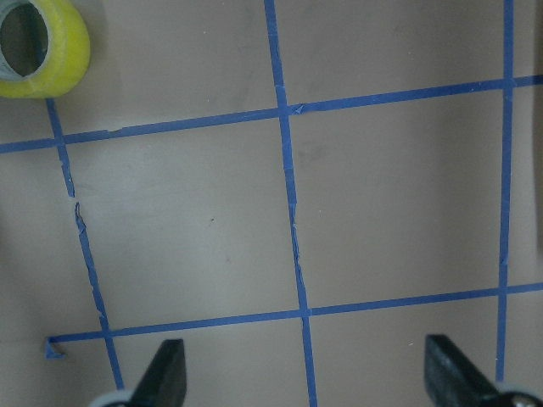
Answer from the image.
the tape located at (63,68) left-right relation to gripper:
Left
remaining stroke from the fingertips to the tape located at (63,68):
230 mm
the tape located at (63,68) offset above or below gripper aim (wrist camera):
161 mm up
